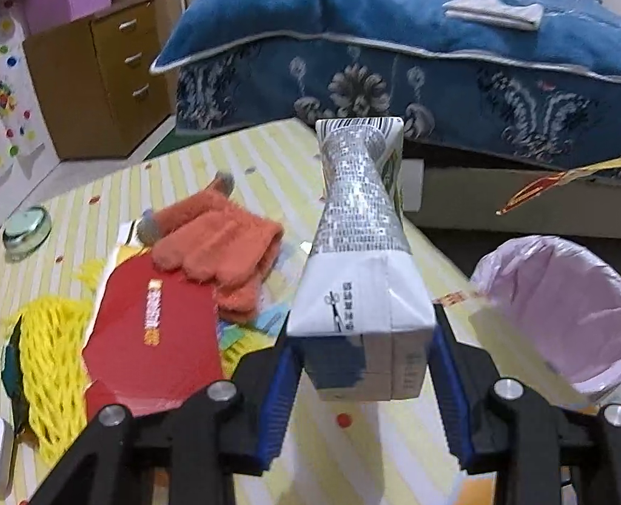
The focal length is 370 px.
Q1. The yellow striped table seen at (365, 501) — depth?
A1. 16.5 cm

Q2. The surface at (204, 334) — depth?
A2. 20.6 cm

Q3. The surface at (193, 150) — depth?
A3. 44.9 cm

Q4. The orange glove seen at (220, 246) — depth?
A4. 25.9 cm

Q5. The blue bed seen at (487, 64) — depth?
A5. 45.3 cm

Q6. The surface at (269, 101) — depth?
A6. 58.0 cm

